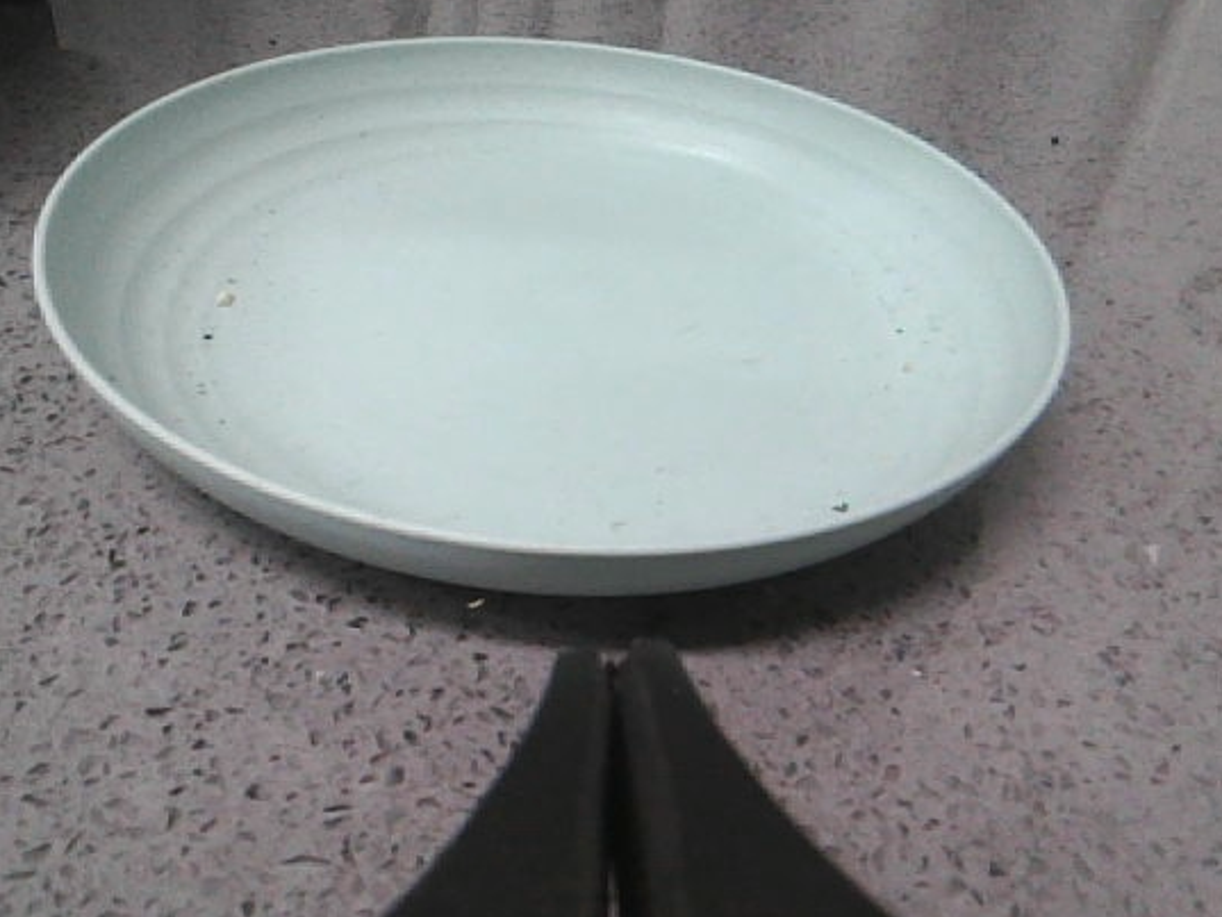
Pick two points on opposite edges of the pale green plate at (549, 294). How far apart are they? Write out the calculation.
Physical size ≈ 18.2 cm
Edges: (44, 317), (1068, 317)
Size in pixels = 1068 − 44 = 1024 px
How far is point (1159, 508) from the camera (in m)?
0.22
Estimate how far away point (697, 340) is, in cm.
24.5
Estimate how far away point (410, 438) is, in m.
0.21
